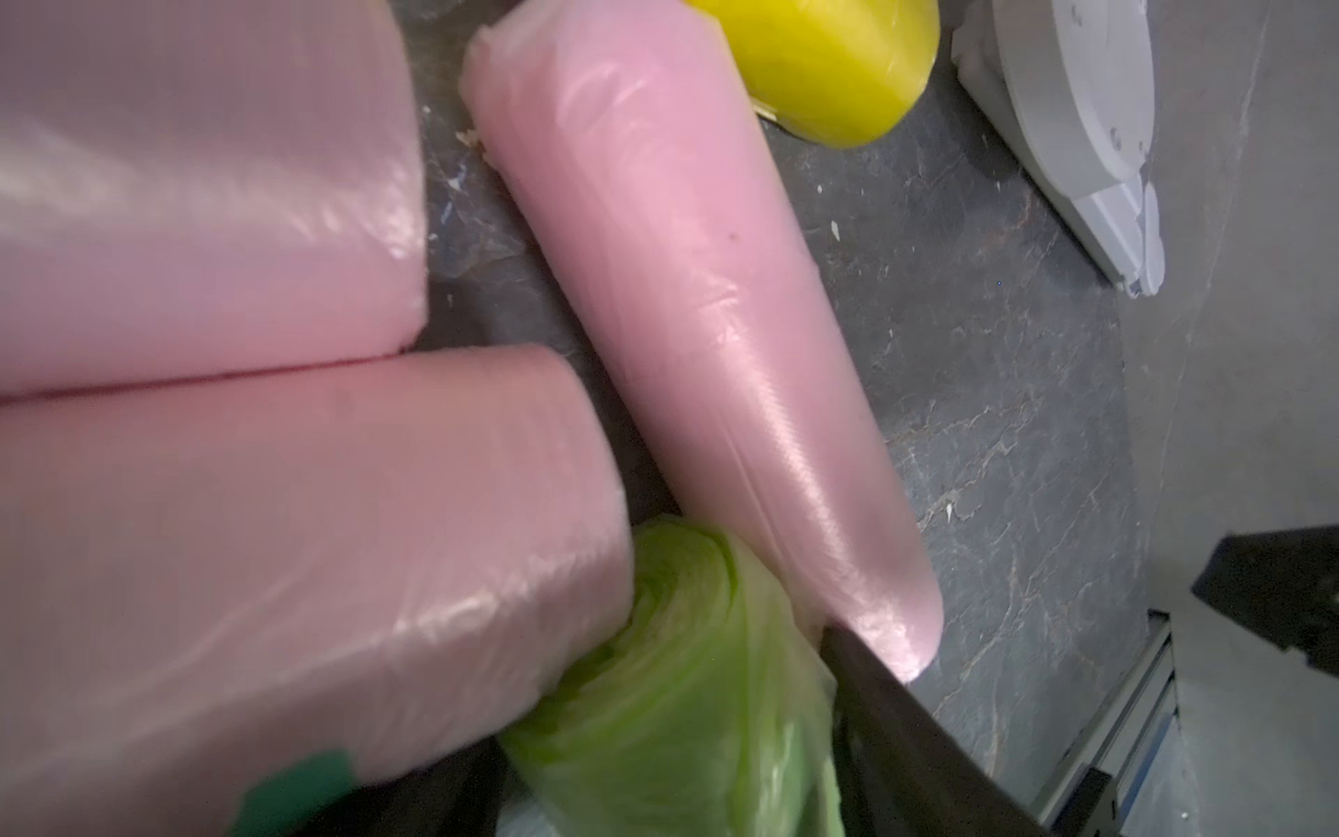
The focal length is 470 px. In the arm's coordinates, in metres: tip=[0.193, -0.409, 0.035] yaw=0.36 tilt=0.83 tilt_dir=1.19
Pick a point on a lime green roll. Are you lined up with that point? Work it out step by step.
Lime green roll: pixel (695, 695)
Spot straight below the gripper: (668, 665)
Offset right in the image ≈ -0.017 m (measured parallel to the ground, though from here the point appears right of the landing spot)
Offset up in the image ≈ 0.010 m (measured parallel to the ground, though from here the point appears below the landing spot)
Image right, in the arm's axes = (cos(yaw), sin(yaw)) = (cos(0.36), sin(0.36)) = (0.936, 0.352)
Image up, in the arm's axes = (-sin(yaw), cos(yaw)) = (-0.352, 0.936)
Move = offset right × image right + offset up × image up = -0.017 × (0.936, 0.352) + 0.010 × (-0.352, 0.936) = (-0.019, 0.003) m
Target = tip + move = (0.193, -0.409) + (-0.019, 0.003) = (0.174, -0.406) m
Length of the move = √((-0.019)² + 0.003²) = 0.019 m
Lined up (within 0.02 m)? 0.019 < 0.02, so yes
